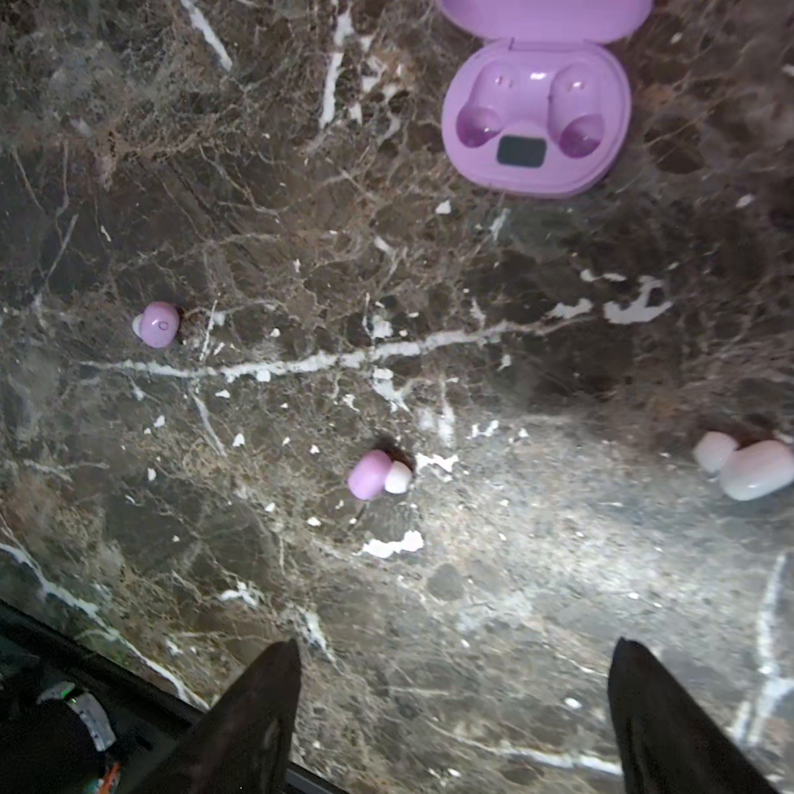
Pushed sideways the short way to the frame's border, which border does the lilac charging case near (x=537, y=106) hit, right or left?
right

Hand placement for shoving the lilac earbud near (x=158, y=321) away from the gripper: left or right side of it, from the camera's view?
right

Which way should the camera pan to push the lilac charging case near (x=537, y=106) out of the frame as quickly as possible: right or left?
left

